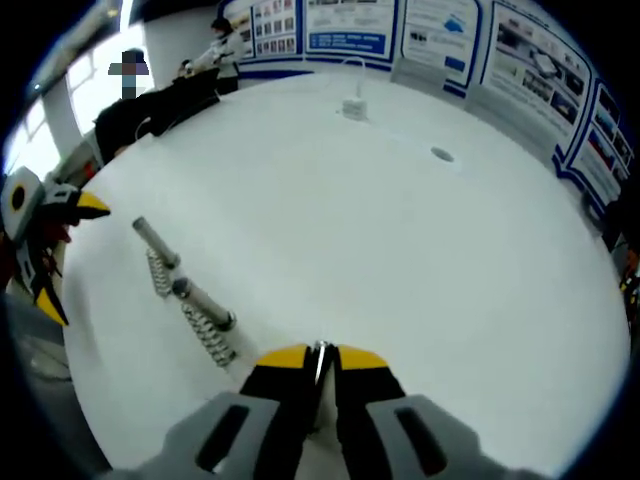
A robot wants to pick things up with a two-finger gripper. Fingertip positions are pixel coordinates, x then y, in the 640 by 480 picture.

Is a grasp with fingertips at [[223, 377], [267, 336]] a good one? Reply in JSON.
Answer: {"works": false, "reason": "misses"}

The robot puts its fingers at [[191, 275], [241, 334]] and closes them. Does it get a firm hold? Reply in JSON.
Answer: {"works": true}

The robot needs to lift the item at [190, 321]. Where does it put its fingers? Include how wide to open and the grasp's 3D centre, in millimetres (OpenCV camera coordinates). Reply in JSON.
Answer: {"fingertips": [[185, 320], [225, 285]], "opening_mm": 34, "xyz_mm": [-69, 33, 106]}

